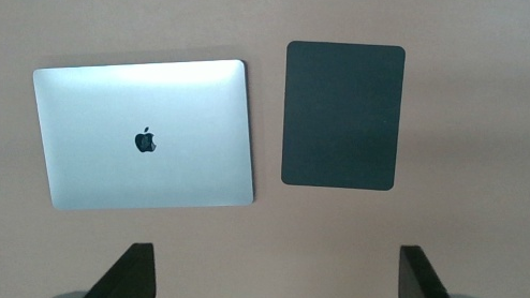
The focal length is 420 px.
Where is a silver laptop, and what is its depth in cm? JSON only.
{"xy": [138, 134], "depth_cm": 59.7}
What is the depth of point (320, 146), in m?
0.600
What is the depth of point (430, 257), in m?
0.625
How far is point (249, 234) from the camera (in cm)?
62.5
